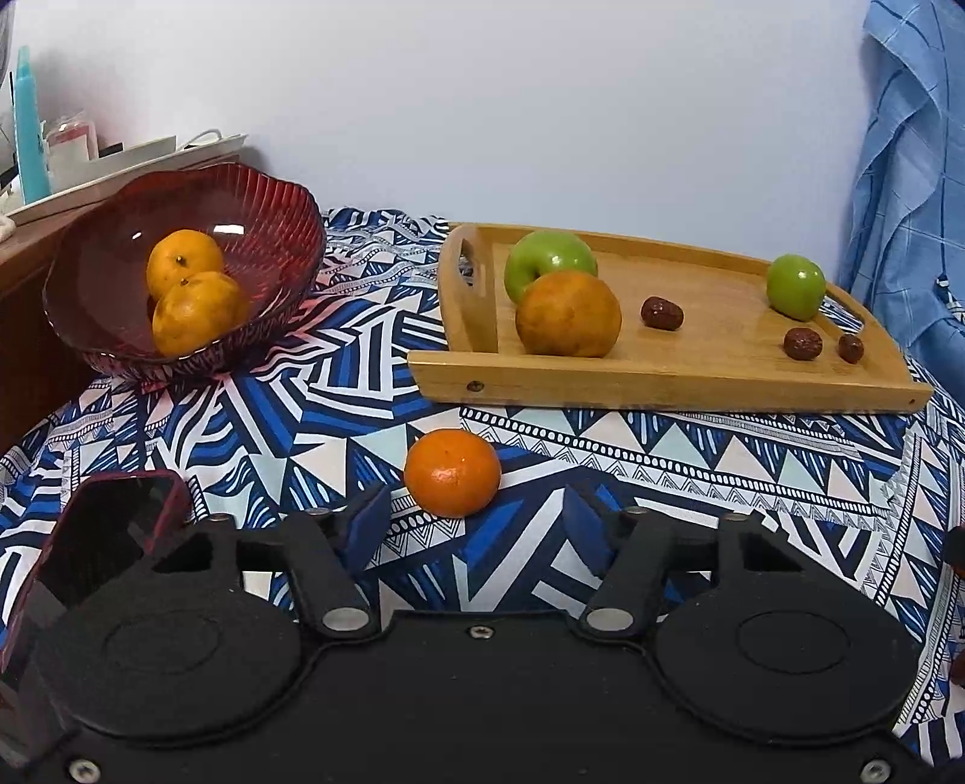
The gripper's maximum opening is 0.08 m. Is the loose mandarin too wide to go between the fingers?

No

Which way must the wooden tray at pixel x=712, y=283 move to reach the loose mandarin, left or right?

Left

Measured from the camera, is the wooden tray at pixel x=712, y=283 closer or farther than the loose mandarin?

Farther

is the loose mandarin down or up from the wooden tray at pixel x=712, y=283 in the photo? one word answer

Down

